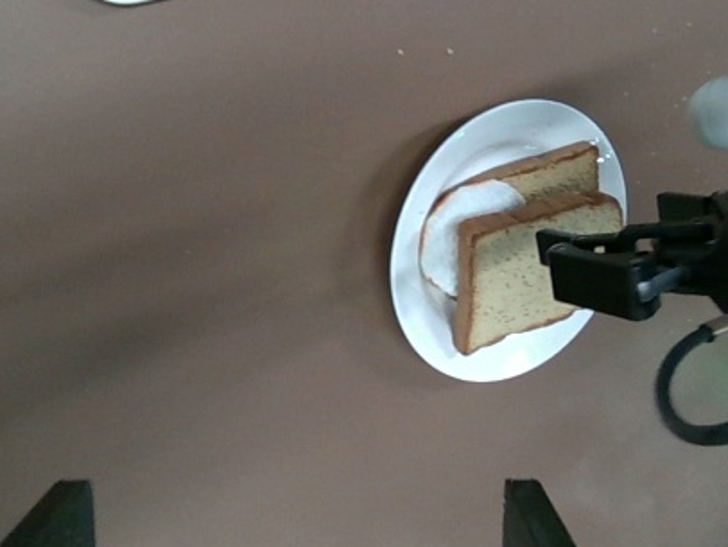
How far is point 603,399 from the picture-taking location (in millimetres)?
692

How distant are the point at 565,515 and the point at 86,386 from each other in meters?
0.50

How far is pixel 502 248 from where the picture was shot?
0.49m

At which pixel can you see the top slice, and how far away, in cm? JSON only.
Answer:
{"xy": [519, 289], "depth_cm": 52.2}

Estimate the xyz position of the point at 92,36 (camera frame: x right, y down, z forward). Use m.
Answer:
(-0.153, -0.133, 0.377)

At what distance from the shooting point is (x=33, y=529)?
127mm

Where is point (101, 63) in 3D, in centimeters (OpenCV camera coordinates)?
(-15.0, -11.9, 38.4)

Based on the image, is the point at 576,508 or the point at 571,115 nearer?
the point at 571,115

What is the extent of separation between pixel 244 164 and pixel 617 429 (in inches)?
19.24

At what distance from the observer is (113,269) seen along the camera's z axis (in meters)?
0.42

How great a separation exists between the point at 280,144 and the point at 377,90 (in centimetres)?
7.9

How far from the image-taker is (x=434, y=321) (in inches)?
21.05

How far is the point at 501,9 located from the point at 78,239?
33.4cm

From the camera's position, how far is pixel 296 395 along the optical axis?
0.52 metres

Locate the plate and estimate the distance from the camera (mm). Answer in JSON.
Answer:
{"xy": [420, 303], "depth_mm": 523}

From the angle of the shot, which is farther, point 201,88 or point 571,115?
point 571,115

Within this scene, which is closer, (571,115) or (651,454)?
(571,115)

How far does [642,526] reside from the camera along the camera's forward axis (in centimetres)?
79.4

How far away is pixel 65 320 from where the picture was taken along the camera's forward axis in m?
0.42
